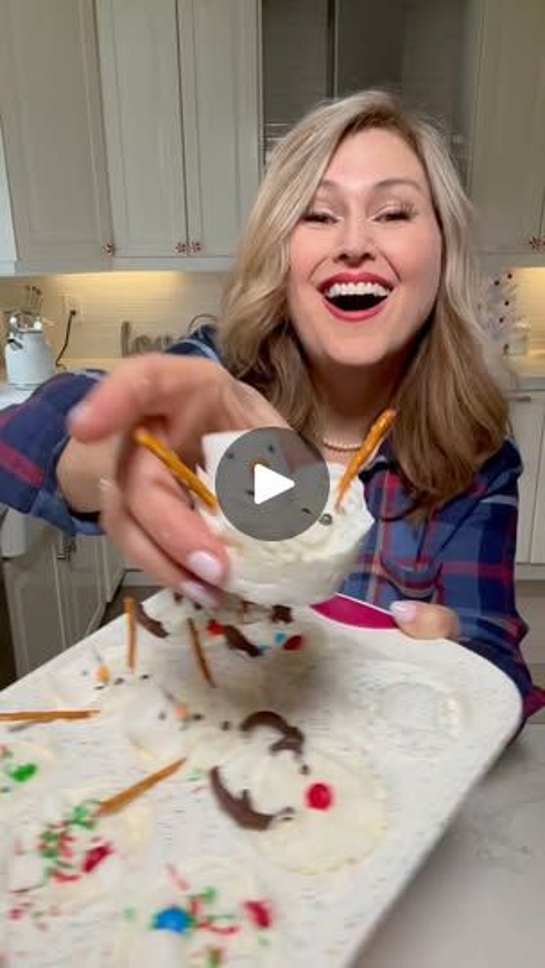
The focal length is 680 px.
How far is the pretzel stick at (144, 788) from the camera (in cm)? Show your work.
Edges: (96, 813), (185, 762)
Actual span ≈ 6.6 cm
Apparent span = sqrt((185 - 96)^2 + (813 - 762)^2) = 103 px
Distance from the camera = focal length * actual span / apparent span = 680 * 6.6 / 103 = 43.6 cm
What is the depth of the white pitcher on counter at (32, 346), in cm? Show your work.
Edges: (22, 312), (30, 390)
Actual span ≈ 24.5 cm
Apparent span = sqrt((30 - 22)^2 + (390 - 312)^2) = 78 px
Distance from the camera = focal length * actual span / apparent span = 680 * 24.5 / 78 = 213.6 cm
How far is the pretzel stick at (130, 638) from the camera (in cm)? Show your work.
Edges: (130, 598), (132, 670)
Actual span ≈ 6.1 cm
Apparent span = sqrt((132 - 130)^2 + (670 - 598)^2) = 72 px
Distance from the camera = focal length * actual span / apparent span = 680 * 6.1 / 72 = 57.6 cm
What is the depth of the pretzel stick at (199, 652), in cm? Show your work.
Edges: (189, 618), (209, 686)
Actual span ≈ 5.6 cm
Apparent span = sqrt((209 - 189)^2 + (686 - 618)^2) = 71 px
Distance from the camera = focal length * actual span / apparent span = 680 * 5.6 / 71 = 53.6 cm
